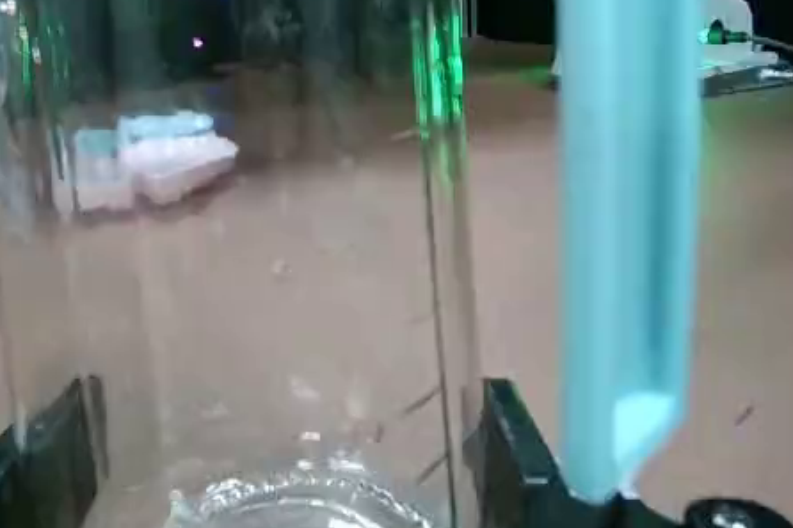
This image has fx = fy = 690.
Operator: which way to nudge the arm for the light-blue strip at [623, 88], left or right
Robot: right
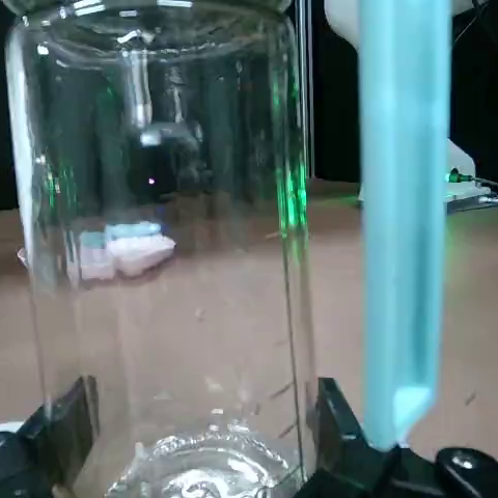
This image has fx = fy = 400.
Operator: which way to nudge the arm for the light-blue strip at [400, 206], left or right
Robot: right
